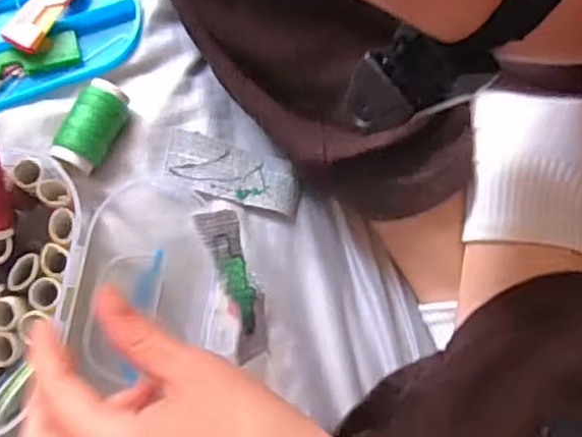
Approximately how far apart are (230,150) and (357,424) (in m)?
0.18

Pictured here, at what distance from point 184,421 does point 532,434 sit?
0.17 m

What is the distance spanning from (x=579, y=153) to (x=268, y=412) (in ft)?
0.76

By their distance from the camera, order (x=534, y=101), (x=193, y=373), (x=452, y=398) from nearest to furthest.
(x=193, y=373), (x=452, y=398), (x=534, y=101)

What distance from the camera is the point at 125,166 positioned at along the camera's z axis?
1.296 ft

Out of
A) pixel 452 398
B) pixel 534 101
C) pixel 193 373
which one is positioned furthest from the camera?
pixel 534 101

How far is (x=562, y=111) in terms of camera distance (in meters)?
0.37

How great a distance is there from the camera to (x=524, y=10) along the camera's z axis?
0.869ft

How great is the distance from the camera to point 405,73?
280 millimetres

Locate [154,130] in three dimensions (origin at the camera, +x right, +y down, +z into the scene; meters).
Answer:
(-0.085, -0.054, 0.402)

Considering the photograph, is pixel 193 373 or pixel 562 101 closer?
pixel 193 373

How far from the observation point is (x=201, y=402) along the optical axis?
230 millimetres

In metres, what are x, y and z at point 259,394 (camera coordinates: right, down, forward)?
(-0.011, 0.063, 0.237)

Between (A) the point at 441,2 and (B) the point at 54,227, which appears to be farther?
(B) the point at 54,227

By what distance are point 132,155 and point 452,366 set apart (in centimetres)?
21.6

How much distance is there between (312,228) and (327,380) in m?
0.09

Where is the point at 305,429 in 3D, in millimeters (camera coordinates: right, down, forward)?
(5, 73, 233)

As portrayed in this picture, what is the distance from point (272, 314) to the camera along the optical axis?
0.39 m

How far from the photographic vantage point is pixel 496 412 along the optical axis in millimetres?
324

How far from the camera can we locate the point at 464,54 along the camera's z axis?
272 millimetres

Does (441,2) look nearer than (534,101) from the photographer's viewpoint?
Yes

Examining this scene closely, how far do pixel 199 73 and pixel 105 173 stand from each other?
0.09 metres

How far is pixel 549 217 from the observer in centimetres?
36.4
